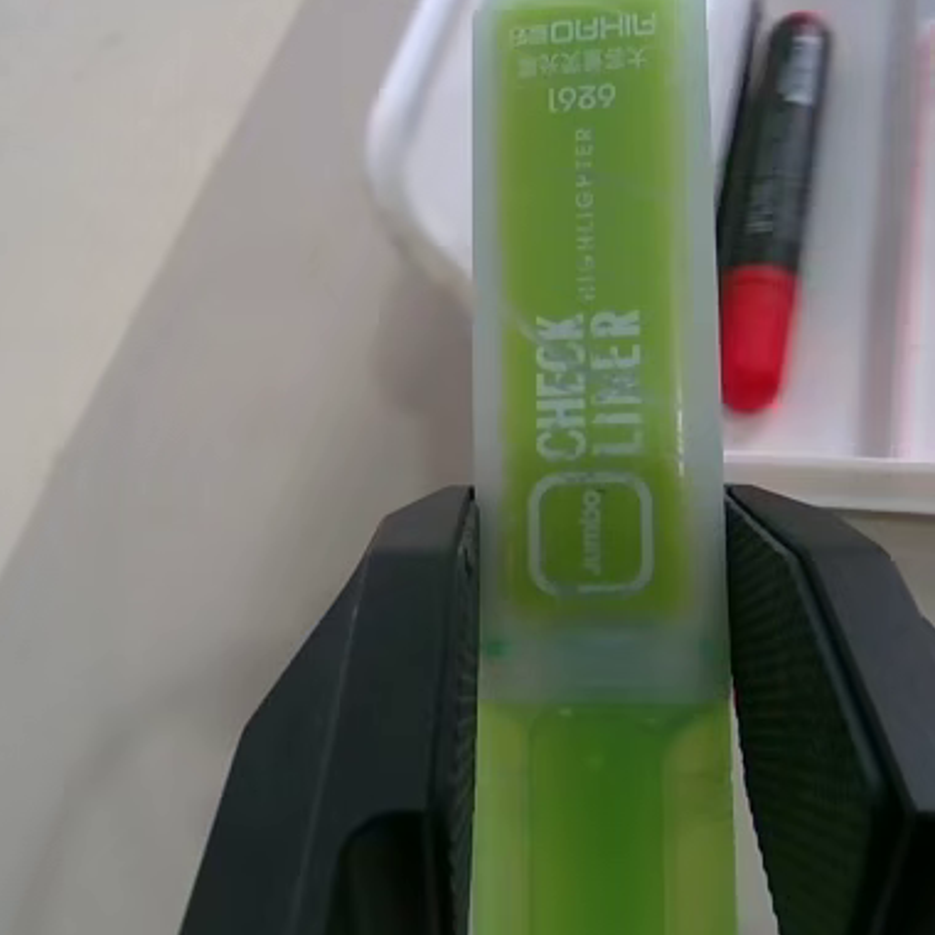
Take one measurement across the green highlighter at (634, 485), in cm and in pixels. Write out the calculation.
Actual size ≈ 2.3 cm
Edges: (478, 485), (719, 485)
Apparent size = 719 - 478 = 241 px
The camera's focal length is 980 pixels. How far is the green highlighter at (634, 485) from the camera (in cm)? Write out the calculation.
Distance from the camera = focal length * actual size / apparent size = 980 * 2.3 / 241 = 9.4 cm
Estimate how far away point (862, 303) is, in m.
0.249
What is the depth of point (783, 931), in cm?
7.7
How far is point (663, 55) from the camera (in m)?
0.099
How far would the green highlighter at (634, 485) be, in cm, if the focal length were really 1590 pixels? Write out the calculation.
Distance from the camera = focal length * actual size / apparent size = 1590 * 2.3 / 241 = 15.2 cm
